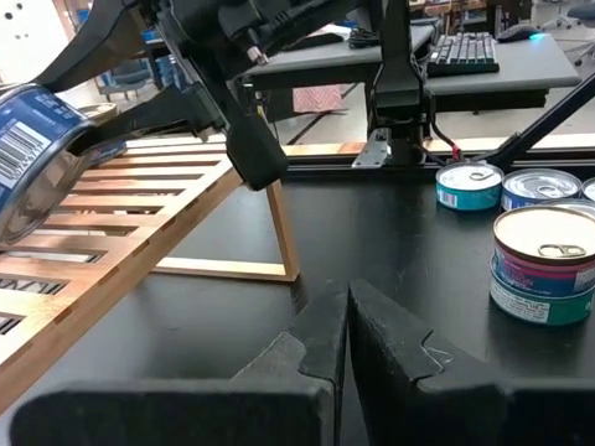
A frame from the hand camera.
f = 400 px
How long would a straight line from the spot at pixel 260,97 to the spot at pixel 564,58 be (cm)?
Roughly 74.4cm.
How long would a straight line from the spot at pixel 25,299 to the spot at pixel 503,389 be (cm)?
Roughly 22.3cm.
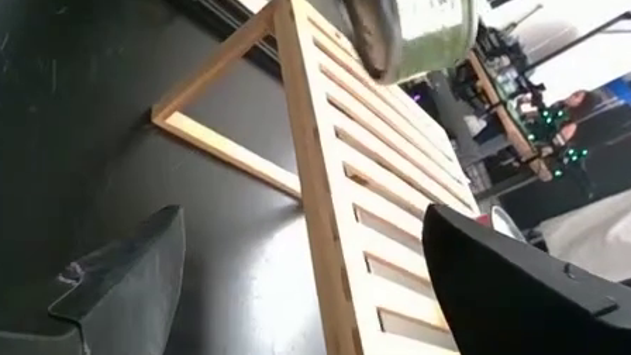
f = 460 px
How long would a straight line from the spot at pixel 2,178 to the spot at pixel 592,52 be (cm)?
Roughly 462.9cm.
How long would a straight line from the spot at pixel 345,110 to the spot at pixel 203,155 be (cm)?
Roughly 18.6cm.
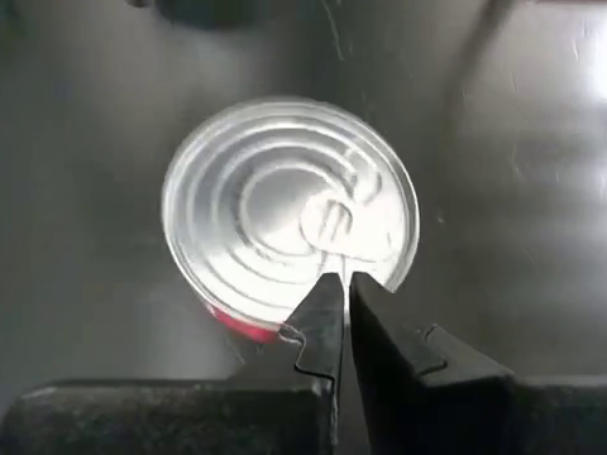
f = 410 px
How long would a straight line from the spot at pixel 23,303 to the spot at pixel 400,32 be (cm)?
Roughly 22.5cm.
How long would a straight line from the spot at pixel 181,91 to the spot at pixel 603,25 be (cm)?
Roughly 26.9cm.
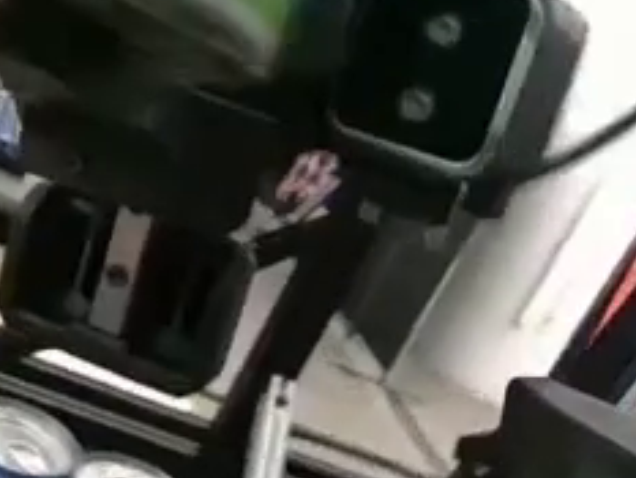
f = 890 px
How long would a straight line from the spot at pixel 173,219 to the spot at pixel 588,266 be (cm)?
Roughly 418.8cm.
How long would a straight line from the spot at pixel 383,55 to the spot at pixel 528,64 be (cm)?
Roughly 3.3cm.
